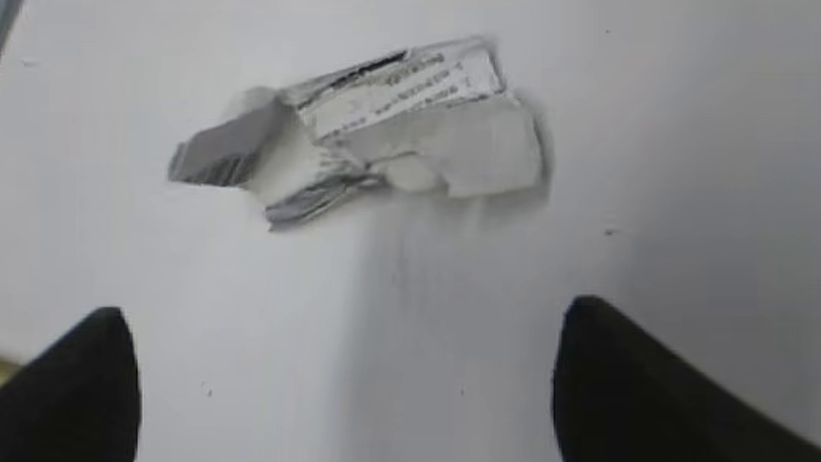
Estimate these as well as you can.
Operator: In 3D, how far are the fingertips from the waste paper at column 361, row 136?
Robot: The waste paper at column 361, row 136 sits 9 cm from the gripper's fingertips.
